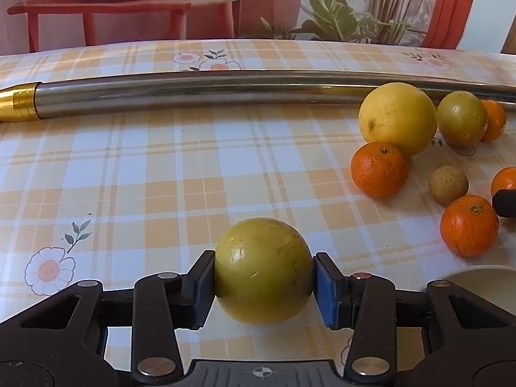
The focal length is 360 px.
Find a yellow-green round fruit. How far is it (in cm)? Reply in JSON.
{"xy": [264, 272], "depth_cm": 12.3}
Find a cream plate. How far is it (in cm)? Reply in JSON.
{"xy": [494, 282], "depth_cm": 16.2}
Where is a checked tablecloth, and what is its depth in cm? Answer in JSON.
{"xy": [124, 185], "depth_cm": 21.7}
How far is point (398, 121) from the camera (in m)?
0.23
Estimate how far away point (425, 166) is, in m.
0.26
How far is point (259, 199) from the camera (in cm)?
22.0
